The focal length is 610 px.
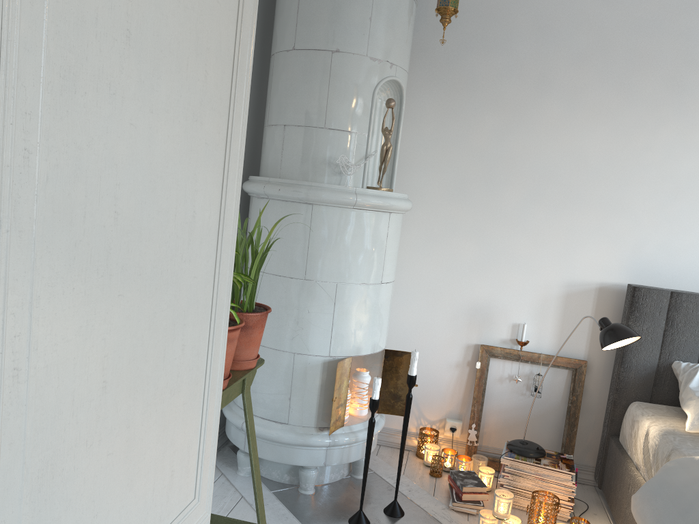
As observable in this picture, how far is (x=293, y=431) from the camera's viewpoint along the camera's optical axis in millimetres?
2567

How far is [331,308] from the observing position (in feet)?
8.27

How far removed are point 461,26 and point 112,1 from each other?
276cm

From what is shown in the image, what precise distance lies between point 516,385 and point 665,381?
27.1 inches

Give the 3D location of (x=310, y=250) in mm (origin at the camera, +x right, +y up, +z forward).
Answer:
(-161, 95, 2485)

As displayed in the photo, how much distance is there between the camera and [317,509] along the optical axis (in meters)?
2.52

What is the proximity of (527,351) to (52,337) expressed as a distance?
112 inches

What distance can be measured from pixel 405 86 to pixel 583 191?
3.43ft

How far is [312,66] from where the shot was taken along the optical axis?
2456 millimetres

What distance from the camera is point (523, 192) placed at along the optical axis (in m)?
3.03

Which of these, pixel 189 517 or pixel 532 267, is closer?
pixel 189 517

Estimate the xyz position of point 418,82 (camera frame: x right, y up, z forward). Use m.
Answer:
(0.35, 0.97, 3.08)

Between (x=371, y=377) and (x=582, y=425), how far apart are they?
115cm

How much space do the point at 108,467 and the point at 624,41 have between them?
9.90 feet

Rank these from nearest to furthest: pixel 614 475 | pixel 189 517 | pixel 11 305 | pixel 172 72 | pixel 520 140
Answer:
pixel 11 305
pixel 172 72
pixel 189 517
pixel 614 475
pixel 520 140

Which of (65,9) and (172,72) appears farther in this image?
(172,72)

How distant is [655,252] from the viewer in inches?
116

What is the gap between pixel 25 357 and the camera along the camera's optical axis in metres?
0.50

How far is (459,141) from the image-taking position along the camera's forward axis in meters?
3.07

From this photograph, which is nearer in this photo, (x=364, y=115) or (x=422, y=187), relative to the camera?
(x=364, y=115)

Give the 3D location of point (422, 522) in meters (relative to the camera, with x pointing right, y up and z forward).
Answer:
(0.31, -1.04, 2.52)

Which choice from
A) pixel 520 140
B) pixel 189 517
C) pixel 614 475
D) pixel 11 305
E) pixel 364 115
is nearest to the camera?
pixel 11 305

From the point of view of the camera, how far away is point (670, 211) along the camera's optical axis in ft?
9.55
